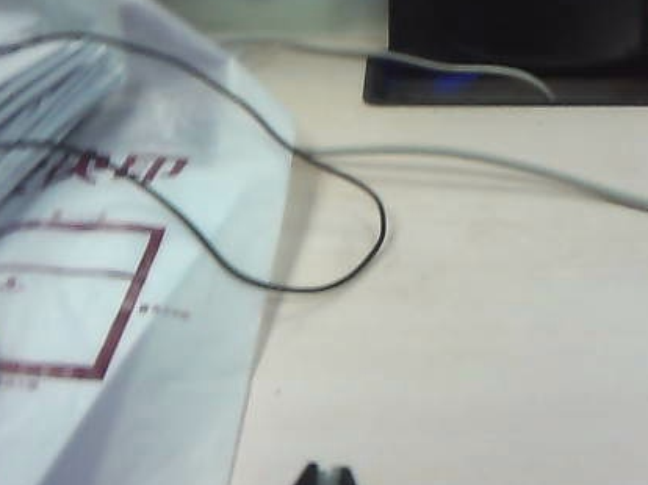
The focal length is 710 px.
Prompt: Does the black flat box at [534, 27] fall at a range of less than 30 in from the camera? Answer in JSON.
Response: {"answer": true}

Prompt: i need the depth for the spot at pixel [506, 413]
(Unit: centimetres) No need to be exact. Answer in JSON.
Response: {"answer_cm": 29}

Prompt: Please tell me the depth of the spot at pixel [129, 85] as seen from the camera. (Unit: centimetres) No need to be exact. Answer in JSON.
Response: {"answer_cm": 47}

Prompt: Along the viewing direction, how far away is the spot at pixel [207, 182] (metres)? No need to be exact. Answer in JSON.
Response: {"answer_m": 0.39}

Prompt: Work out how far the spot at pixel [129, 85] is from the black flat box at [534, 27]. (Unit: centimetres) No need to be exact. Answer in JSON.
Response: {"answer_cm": 33}

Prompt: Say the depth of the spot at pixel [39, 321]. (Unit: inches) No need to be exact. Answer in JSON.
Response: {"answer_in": 12}

